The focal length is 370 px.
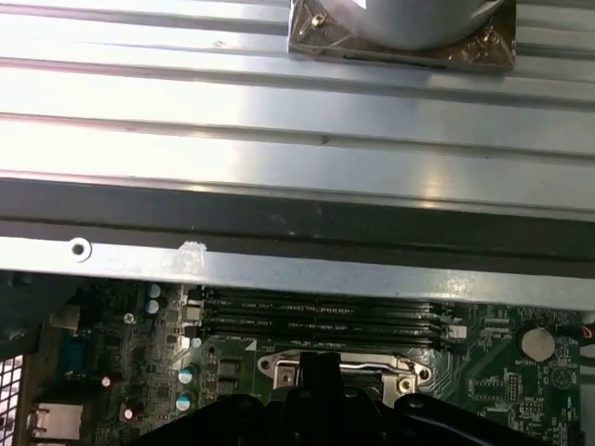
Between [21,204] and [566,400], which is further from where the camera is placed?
[566,400]

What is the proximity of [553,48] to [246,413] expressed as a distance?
319mm

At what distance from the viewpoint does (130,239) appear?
0.074m

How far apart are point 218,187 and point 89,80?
0.118 m

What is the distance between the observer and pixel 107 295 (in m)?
0.218

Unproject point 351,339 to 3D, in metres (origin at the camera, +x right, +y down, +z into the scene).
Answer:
(0.033, 0.066, 0.218)

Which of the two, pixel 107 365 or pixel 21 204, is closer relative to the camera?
pixel 21 204

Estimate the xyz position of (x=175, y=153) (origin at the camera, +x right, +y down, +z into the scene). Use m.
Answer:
(-0.082, -0.050, 0.253)

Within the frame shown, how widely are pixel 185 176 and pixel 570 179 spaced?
0.269m

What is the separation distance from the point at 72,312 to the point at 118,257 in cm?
14.9

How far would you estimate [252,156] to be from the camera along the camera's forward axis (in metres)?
0.255

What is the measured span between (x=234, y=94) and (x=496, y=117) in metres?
0.187

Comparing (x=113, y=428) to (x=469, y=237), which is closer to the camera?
(x=469, y=237)

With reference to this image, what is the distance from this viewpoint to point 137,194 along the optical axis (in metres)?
0.074

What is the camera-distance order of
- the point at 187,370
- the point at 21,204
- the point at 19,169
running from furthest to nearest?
the point at 19,169 > the point at 187,370 > the point at 21,204

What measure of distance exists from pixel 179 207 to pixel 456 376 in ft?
0.688

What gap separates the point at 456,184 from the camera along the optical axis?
10.09 inches

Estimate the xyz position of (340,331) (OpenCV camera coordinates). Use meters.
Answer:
(0.027, 0.062, 0.218)

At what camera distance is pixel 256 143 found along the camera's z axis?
0.257 meters

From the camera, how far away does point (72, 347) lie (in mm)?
206

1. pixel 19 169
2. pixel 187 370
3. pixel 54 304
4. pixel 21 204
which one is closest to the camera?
pixel 21 204

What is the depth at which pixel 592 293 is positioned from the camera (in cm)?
7.5

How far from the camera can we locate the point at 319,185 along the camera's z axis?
25.4cm
